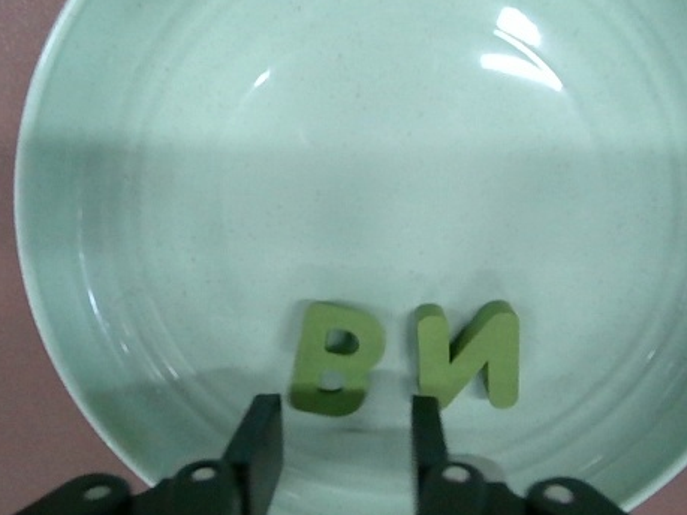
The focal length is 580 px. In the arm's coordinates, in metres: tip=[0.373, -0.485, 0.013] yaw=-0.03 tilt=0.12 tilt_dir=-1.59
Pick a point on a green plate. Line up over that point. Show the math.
Green plate: pixel (386, 90)
Spot straight below the gripper: (347, 420)
Offset right in the picture: about 0.013 m
Offset up in the picture: about 0.099 m
Picture right, in the arm's axes = (cos(yaw), sin(yaw)) = (cos(-0.03), sin(-0.03)) = (1.000, -0.030)
Picture up, in the arm's axes = (-sin(yaw), cos(yaw)) = (0.030, 1.000)
Move = offset right * picture right + offset up * picture up = 0.013 * (1.000, -0.030) + 0.099 * (0.030, 1.000) = (0.016, 0.099) m
Target = tip + move = (0.373, -0.485) + (0.016, 0.099) = (0.389, -0.386) m
Length of the move = sqrt(0.016^2 + 0.099^2) = 0.100 m
Lined up to begin with (within 0.02 m)? 0.100 >= 0.02, so no
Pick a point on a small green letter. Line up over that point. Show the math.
Small green letter: pixel (343, 340)
Spot straight below the gripper: (347, 420)
Offset right in the picture: about -0.001 m
Offset up in the picture: about 0.027 m
Picture right, in the arm's axes = (cos(yaw), sin(yaw)) = (cos(-0.03), sin(-0.03)) = (1.000, -0.030)
Picture up, in the arm's axes = (-sin(yaw), cos(yaw)) = (0.030, 1.000)
Move = offset right * picture right + offset up * picture up = -0.001 * (1.000, -0.030) + 0.027 * (0.030, 1.000) = (0.000, 0.027) m
Target = tip + move = (0.373, -0.485) + (0.000, 0.027) = (0.373, -0.458) m
Length of the move = sqrt(0.000^2 + 0.027^2) = 0.027 m
Lined up to begin with (within 0.02 m)? 0.027 >= 0.02, so no
